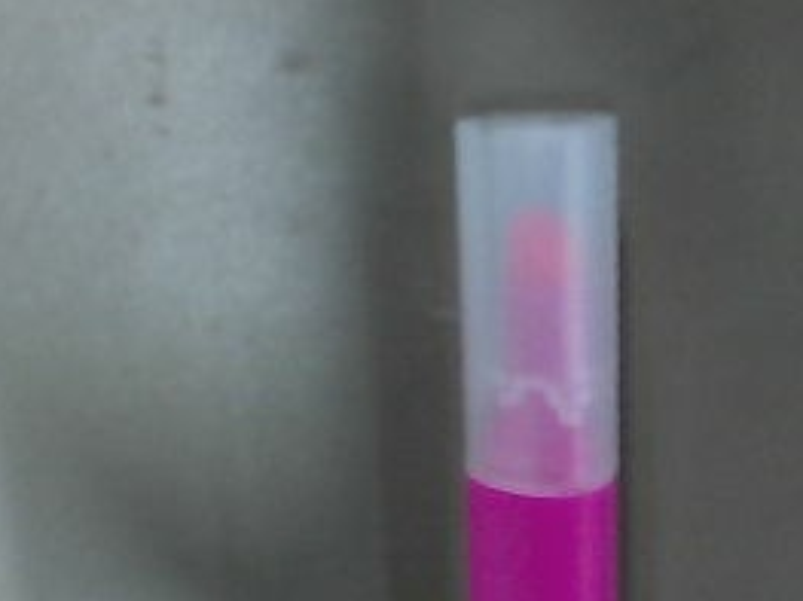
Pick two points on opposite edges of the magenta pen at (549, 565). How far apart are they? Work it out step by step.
True size ~ 1.5 cm
Endpoints: (468, 565), (615, 565)
Size in the image = 615 - 468 = 147 px
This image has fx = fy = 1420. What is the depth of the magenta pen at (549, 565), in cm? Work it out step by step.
Distance = focal length * true size / size in the image = 1420 * 1.5 / 147 = 14.5 cm
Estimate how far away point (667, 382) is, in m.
0.156
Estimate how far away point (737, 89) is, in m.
0.149
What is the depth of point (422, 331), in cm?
15.4
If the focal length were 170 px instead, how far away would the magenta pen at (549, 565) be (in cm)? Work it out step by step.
Distance = focal length * true size / size in the image = 170 * 1.5 / 147 = 1.7 cm
